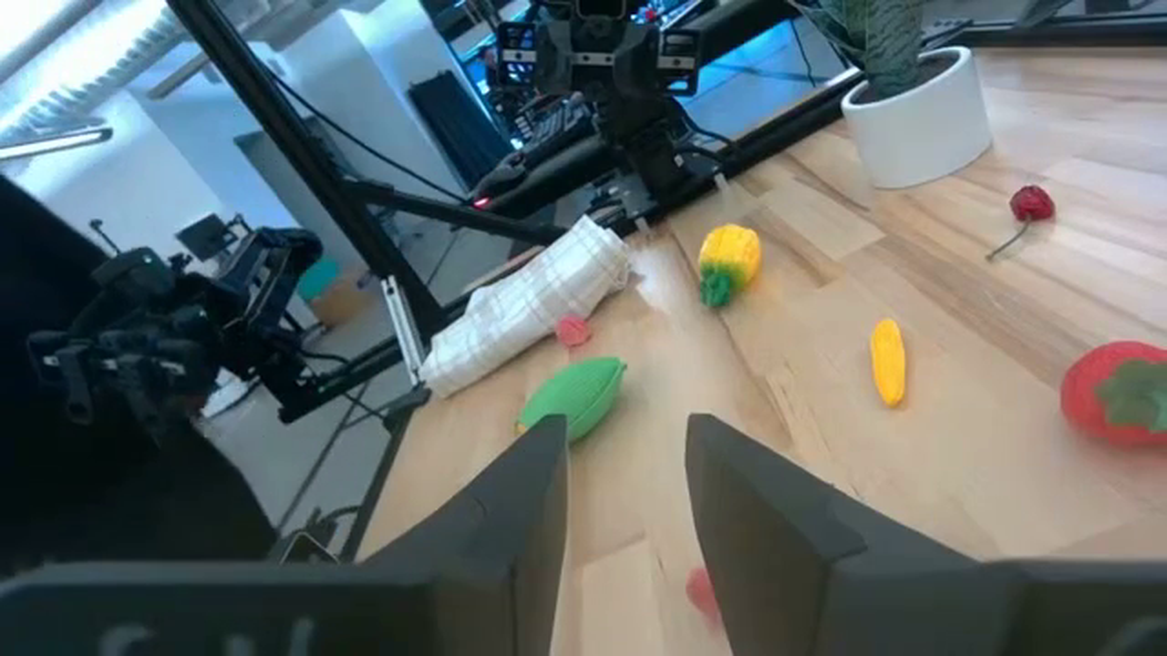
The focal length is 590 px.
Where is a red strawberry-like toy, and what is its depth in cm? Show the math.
Pixel: (1116, 381)
Edge pixels: (1114, 343), (1114, 443)
Apparent size = 443 - 343 = 100 px
True size ≈ 3.8 cm
Distance from the camera = focal length * true size / apparent size = 590 * 3.8 / 100 = 22.4 cm
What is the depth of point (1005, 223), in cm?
37.8
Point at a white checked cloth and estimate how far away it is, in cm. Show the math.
Pixel: (577, 272)
Edge pixels: (422, 378), (621, 242)
Apparent size = sqrt((621 - 422)^2 + (378 - 242)^2) = 241 px
True size ≈ 25.0 cm
Distance from the camera = focal length * true size / apparent size = 590 * 25.0 / 241 = 61.2 cm
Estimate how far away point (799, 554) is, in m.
0.064
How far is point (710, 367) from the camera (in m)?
0.420
